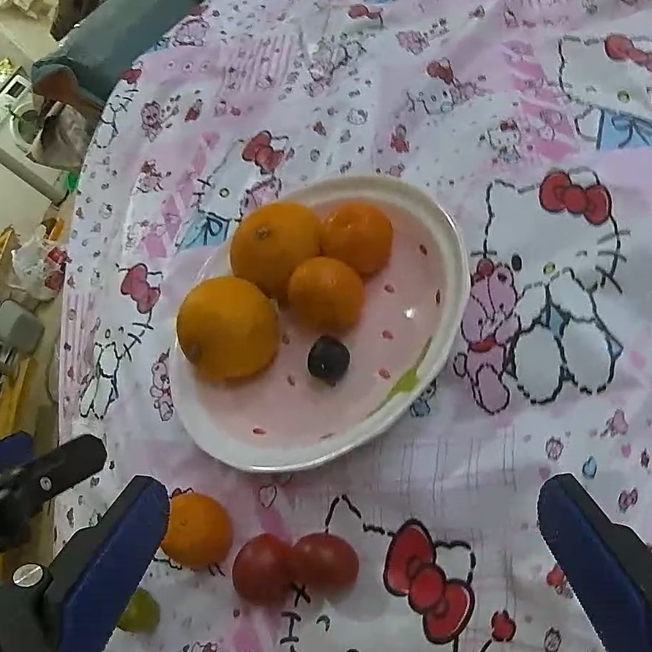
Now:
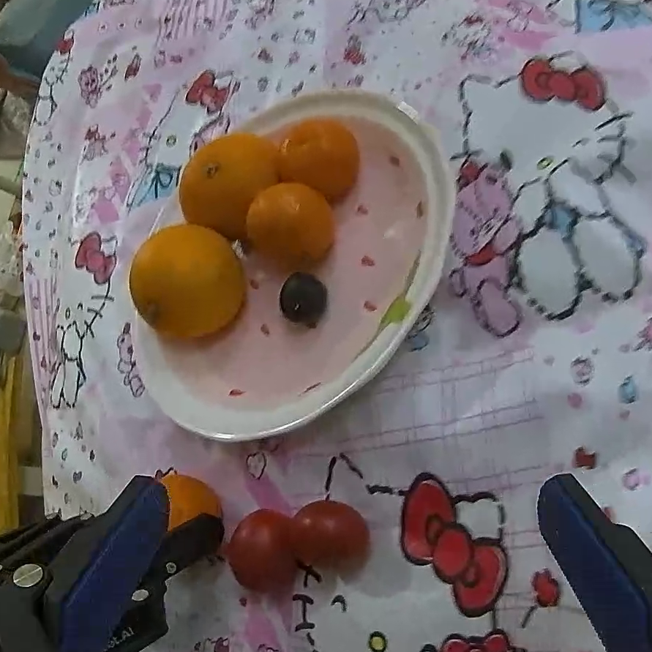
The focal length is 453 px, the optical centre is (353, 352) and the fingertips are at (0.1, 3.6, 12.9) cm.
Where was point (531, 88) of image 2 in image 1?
[547, 199]
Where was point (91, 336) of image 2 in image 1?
[128, 358]
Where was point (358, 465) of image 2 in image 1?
[357, 507]
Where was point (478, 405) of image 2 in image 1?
[464, 468]
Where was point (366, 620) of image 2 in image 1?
[344, 639]
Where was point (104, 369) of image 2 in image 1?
[136, 391]
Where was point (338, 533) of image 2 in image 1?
[332, 562]
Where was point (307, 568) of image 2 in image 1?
[299, 590]
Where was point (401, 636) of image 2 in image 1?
out of view
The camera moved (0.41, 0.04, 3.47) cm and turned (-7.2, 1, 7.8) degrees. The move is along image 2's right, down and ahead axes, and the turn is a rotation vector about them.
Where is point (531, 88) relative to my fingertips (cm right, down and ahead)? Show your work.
Same point in image 1: (547, 199)
Lens distortion: too large to triangulate
Depth by eye: about 17.7 cm
Right of the camera: about 8.5 cm
Down from the camera: about -12.6 cm
Offset = (right, down, depth) - fingertips = (8.5, -12.6, 17.7) - (0.1, 3.6, 12.9) = (8.4, -16.2, 4.8) cm
Between the fingers? no
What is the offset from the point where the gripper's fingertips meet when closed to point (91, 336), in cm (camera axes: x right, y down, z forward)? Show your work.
Same point in image 1: (128, 358)
Lens distortion: too large to triangulate
Depth by eye: about 27.5 cm
Right of the camera: about -18.1 cm
Down from the camera: about -1.1 cm
Offset = (right, down, depth) - fingertips = (-18.1, -1.1, 27.5) - (0.1, 3.6, 12.9) = (-18.2, -4.7, 14.6) cm
Between the fingers? no
